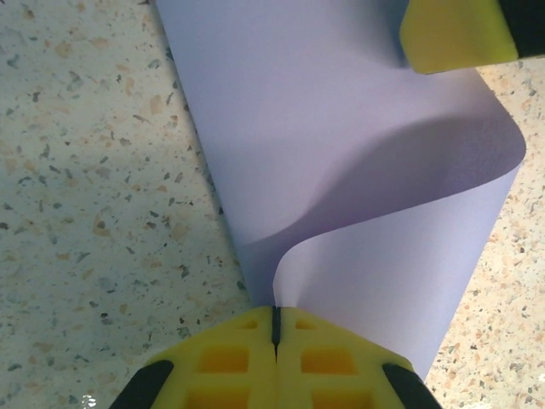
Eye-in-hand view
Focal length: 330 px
Q: How far off is pixel column 344, row 357 from whoever took this picture in inches?
A: 2.7
Q: What's the camera depth reading for pixel column 472, row 87 in inches?
A: 4.5
Q: please estimate depth for pixel column 473, row 342
Answer in inches.
A: 4.7
Q: Tell me how far it is between pixel column 36, row 25 and pixel column 234, row 50. Answer in inches.
A: 2.0
Q: Checking: how far is pixel column 215, row 261 from my camera right now in inches?
A: 3.8
